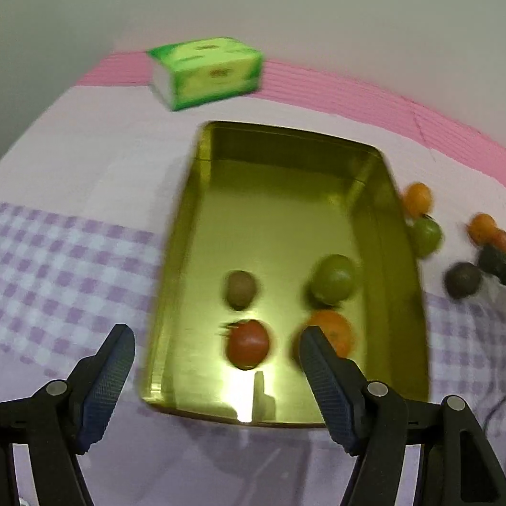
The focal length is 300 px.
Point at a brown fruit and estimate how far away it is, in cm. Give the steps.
Pixel: (247, 349)
Opposite edges: (226, 344), (269, 344)
Size in the image = 269 - 226 = 43 px
Actual size: about 2.6 cm
Depth = focal length * actual size / size in the image = 300 * 2.6 / 43 = 18.1 cm
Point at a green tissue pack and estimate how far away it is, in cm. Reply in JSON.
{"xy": [202, 71], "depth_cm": 30.3}
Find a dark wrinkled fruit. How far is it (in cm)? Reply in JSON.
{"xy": [462, 280], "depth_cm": 19.7}
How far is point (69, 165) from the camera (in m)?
0.287
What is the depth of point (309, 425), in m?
0.127
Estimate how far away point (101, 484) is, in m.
0.139
